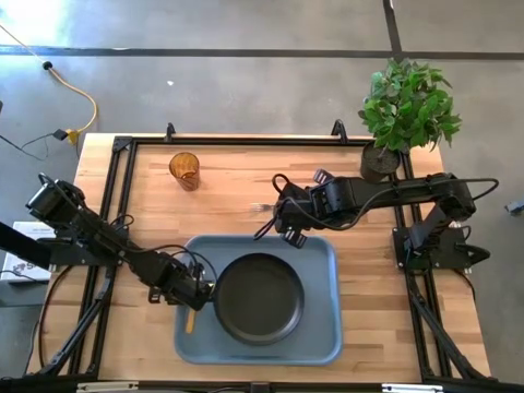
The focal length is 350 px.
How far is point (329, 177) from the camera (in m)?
0.78
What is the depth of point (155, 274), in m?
0.75
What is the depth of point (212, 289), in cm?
88.6
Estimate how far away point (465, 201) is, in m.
0.66
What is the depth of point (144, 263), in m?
0.73
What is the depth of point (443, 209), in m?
0.65
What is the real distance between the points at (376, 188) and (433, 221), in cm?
26.3
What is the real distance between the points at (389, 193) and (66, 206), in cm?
62.2
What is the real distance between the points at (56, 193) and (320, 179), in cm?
54.1
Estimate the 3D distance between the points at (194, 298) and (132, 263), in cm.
15.5
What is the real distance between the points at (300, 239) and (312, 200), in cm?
14.8
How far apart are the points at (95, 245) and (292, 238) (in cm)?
50.3
